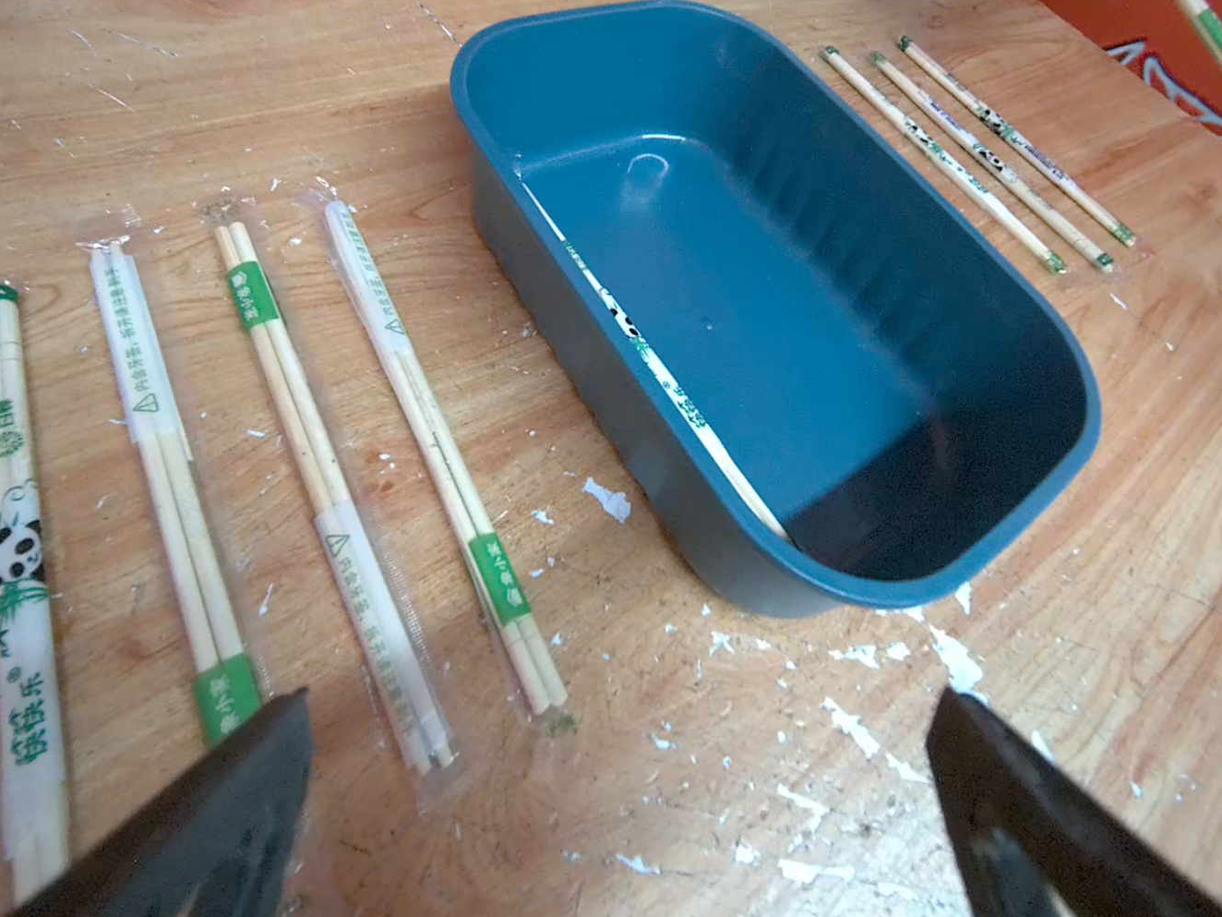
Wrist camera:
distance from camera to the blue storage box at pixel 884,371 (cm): 28.0
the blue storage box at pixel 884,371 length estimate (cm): 25.2
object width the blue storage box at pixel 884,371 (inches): 6.5
